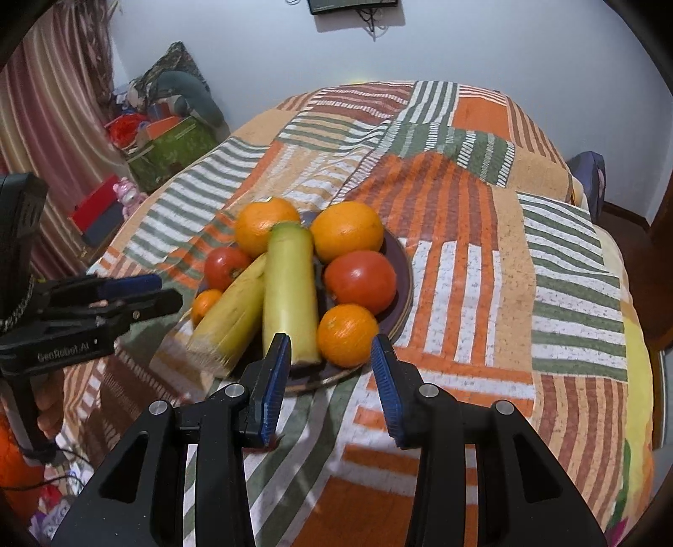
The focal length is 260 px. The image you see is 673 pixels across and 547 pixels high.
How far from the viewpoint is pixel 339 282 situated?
0.170m

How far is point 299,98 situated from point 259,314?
0.518 meters

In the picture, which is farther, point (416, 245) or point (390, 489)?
point (416, 245)

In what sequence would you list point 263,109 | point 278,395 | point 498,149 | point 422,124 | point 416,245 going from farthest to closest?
point 263,109
point 422,124
point 498,149
point 416,245
point 278,395

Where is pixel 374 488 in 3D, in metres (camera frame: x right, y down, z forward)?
(0.025, 0.119, 0.111)

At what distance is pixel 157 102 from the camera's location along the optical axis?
3.334 feet

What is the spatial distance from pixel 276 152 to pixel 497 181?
36.1cm

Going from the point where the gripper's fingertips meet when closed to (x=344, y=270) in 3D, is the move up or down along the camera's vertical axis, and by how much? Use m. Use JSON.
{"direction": "up", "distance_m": 0.042}

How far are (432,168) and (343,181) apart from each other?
0.397 ft

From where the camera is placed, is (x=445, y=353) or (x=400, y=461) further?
(x=445, y=353)

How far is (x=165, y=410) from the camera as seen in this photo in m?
0.060

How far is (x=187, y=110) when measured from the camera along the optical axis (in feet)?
3.701

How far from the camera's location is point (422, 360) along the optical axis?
160mm

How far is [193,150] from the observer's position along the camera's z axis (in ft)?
4.118

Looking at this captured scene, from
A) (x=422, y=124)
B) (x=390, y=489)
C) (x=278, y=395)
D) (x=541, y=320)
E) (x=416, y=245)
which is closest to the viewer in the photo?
(x=278, y=395)

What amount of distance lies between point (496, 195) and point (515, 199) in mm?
25

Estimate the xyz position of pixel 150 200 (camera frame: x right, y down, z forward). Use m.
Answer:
(-0.303, -0.133, 0.351)

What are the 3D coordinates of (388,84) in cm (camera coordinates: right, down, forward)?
(13.7, -44.9, 46.8)

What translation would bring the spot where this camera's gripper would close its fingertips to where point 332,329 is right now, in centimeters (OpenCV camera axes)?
(0.1, -0.8, 1.8)

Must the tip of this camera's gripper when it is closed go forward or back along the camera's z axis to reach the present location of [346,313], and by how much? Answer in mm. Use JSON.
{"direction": "forward", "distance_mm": 20}

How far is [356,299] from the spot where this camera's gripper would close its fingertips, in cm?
4.5

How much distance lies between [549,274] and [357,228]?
0.179m

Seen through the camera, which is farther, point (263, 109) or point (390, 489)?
point (263, 109)

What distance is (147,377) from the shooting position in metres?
0.187

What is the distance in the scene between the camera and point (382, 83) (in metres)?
0.472

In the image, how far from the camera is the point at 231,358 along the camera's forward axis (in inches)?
5.93

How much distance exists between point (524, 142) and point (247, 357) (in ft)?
1.746
